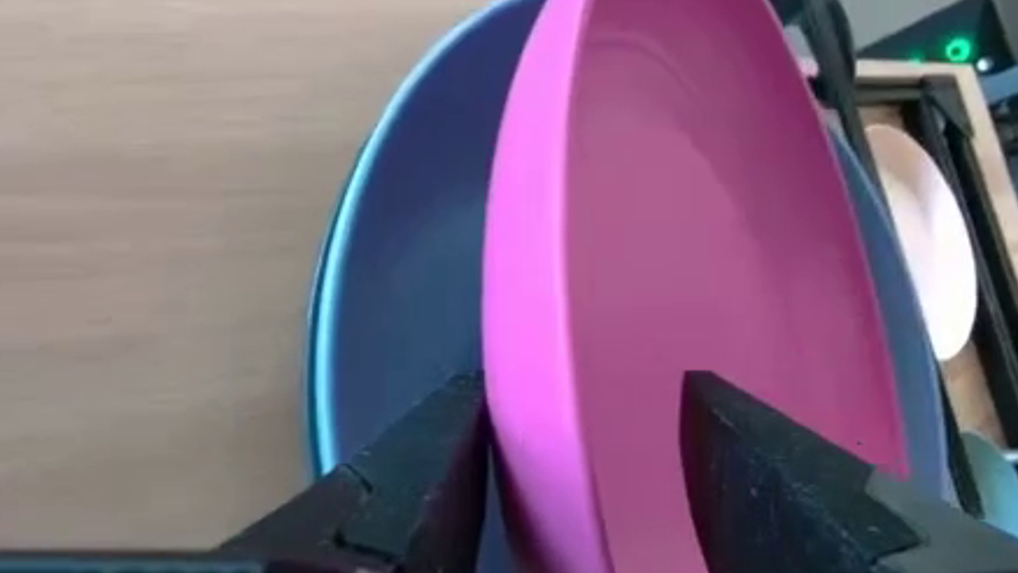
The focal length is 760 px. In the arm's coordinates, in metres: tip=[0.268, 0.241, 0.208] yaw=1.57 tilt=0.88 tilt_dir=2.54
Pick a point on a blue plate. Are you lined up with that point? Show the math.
Blue plate: at (923, 432)
Where the gripper would land if lowered straight down: (388, 452)
Error right in the picture ≈ 0.164 m
Error up in the picture ≈ 0.013 m
Picture right, in the arm's axes = (cos(yaw), sin(yaw)) = (cos(1.57), sin(1.57)) = (0.001, 1.000)
Picture up, in the arm's axes = (-sin(yaw), cos(yaw)) = (-1.000, 0.001)
Move = error right · picture right + error up · picture up = 0.164 · (0.001, 1.000) + 0.013 · (-1.000, 0.001) = (-0.013, 0.164) m
New position = tip + move = (0.268, 0.241) + (-0.013, 0.164) = (0.255, 0.405) m
Distance to move = √((-0.013)² + 0.164²) = 0.165 m
Lined up (within 0.02 m)? 0.165 ≥ 0.02, so no
